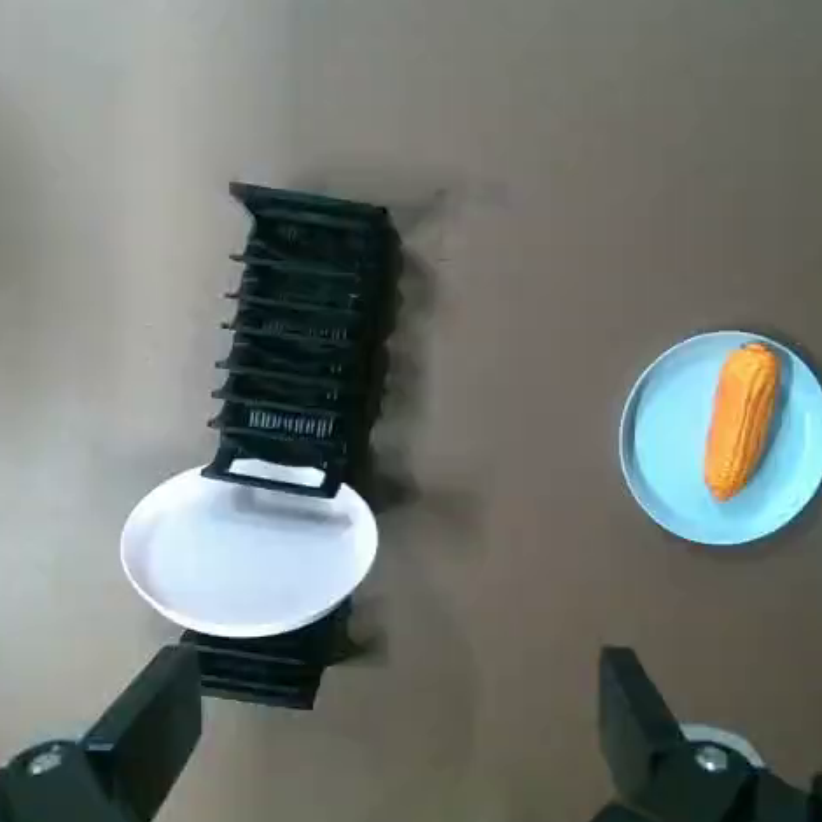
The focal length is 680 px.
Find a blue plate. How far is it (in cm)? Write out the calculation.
Pixel: (667, 417)
Edges: (725, 331), (725, 544)
Size in pixels = 544 - 331 = 213 px
Actual size ≈ 18.6 cm
Distance = focal length * actual size / size in pixels = 680 * 18.6 / 213 = 59.4 cm
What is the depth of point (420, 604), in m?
0.605
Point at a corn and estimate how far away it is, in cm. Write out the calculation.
Pixel: (740, 413)
Edges: (726, 499), (754, 344)
Size in pixels = sqrt((754 - 726)^2 + (499 - 344)^2) = 158 px
Actual size ≈ 13.2 cm
Distance = focal length * actual size / size in pixels = 680 * 13.2 / 158 = 56.8 cm
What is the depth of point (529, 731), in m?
0.616
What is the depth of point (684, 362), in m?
0.584
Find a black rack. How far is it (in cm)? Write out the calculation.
Pixel: (312, 317)
Edges: (289, 489), (316, 197)
Size in pixels = sqrt((316 - 289)^2 + (489 - 197)^2) = 293 px
Actual size ≈ 23.0 cm
Distance = focal length * actual size / size in pixels = 680 * 23.0 / 293 = 53.4 cm
